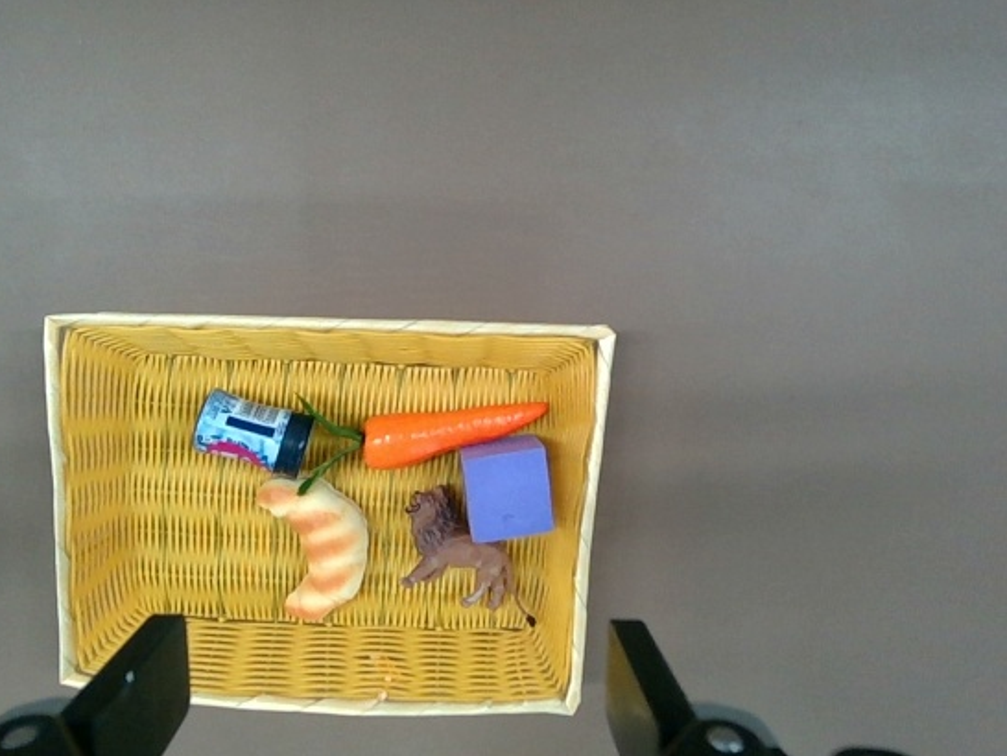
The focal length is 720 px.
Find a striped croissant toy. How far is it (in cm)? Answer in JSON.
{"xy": [327, 550], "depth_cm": 53.4}
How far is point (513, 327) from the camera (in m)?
0.483
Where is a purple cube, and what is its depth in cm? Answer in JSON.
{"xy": [506, 489], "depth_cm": 50.7}
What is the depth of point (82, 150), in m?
0.528
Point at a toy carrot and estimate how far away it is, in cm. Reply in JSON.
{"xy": [449, 434], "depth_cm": 53.1}
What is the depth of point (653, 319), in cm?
55.3
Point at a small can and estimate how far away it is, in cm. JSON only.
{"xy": [249, 430], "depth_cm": 51.1}
